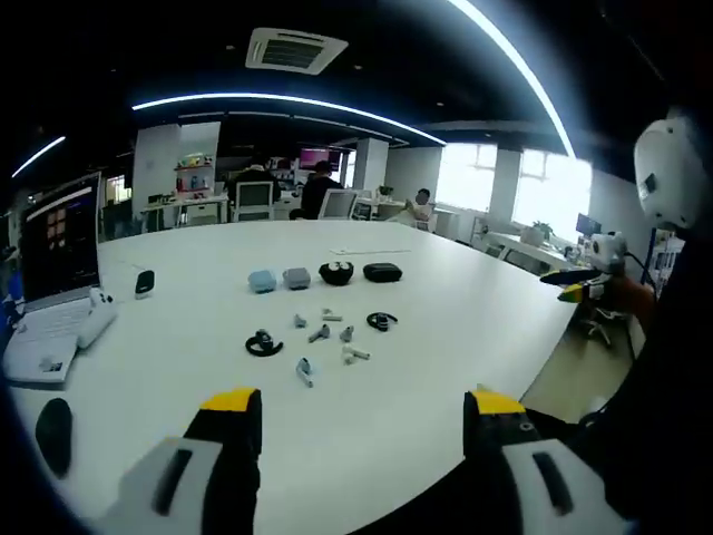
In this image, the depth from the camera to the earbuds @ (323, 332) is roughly 31 cm.
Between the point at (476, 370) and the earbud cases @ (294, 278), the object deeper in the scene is the earbud cases @ (294, 278).
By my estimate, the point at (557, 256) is 166 cm from the camera.
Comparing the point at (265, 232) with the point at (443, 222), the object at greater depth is the point at (443, 222).
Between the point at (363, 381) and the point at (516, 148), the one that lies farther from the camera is the point at (516, 148).
